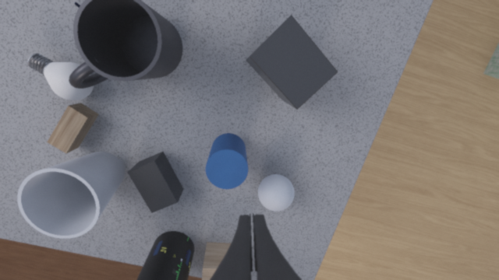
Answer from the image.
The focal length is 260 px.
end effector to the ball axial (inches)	5.3
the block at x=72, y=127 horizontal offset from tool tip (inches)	left by 7.3
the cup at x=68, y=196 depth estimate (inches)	10.9
